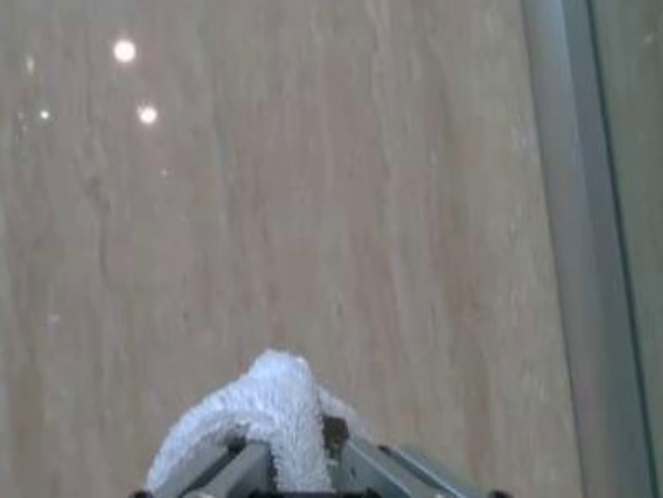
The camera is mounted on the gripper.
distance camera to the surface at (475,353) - 44 cm
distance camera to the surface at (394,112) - 44 cm
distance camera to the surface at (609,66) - 44 cm
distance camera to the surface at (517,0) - 47 cm
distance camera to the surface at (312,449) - 17 cm
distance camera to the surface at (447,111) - 45 cm
